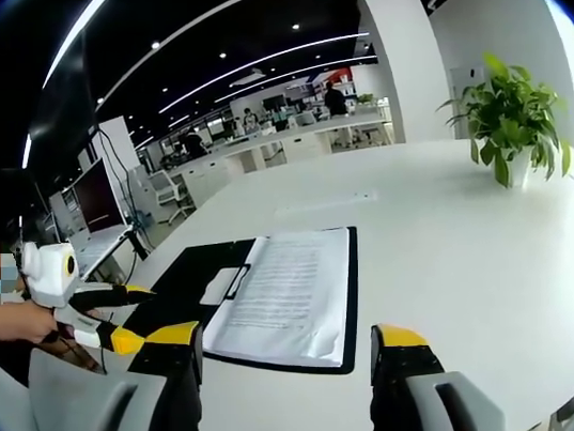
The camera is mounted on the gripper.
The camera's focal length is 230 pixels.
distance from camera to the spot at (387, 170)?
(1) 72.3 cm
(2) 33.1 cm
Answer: (1) 72.3 cm
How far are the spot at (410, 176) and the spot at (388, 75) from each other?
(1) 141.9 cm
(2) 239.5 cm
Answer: (2) 239.5 cm
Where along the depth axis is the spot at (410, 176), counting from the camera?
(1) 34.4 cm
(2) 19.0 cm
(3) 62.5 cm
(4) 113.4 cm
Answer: (3) 62.5 cm
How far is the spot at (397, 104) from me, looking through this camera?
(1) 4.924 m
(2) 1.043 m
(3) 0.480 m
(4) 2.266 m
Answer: (4) 2.266 m
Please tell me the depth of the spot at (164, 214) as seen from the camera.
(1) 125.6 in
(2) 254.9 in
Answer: (1) 125.6 in
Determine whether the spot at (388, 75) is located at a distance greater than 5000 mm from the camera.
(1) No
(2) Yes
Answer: (1) No
